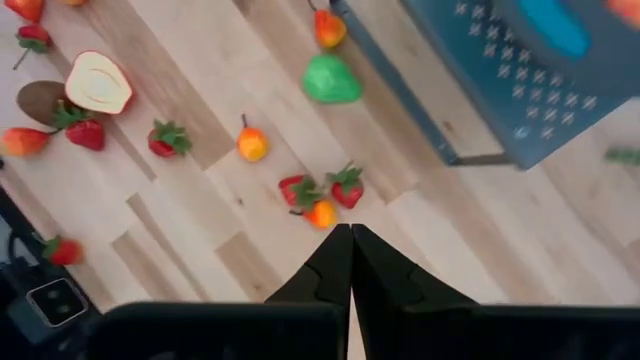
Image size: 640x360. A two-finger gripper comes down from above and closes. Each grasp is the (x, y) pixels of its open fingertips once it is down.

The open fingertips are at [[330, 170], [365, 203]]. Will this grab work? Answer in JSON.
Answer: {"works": true}

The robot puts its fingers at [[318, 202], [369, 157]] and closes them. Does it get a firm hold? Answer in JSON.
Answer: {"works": false, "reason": "blocked"}

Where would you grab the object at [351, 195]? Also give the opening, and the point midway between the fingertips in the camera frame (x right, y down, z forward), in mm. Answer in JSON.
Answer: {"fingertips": [[326, 173], [370, 198]], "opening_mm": 52, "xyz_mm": [28, 6, 338]}

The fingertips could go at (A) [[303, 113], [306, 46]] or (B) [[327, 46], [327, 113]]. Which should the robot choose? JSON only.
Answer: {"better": "B", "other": "slips"}

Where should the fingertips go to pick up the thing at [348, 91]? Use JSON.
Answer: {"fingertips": [[331, 48], [331, 112]]}

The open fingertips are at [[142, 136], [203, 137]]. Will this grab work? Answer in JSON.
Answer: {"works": true}

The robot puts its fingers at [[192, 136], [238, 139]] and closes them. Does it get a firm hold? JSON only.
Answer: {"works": false, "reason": "misses"}

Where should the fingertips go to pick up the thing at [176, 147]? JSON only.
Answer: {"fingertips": [[167, 167], [178, 112]]}

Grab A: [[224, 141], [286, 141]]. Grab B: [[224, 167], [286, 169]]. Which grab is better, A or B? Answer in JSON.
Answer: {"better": "A", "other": "slips"}

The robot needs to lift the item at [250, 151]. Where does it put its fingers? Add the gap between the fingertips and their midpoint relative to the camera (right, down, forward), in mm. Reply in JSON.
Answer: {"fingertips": [[246, 169], [264, 121]], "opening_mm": 52, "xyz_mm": [-68, -36, 339]}

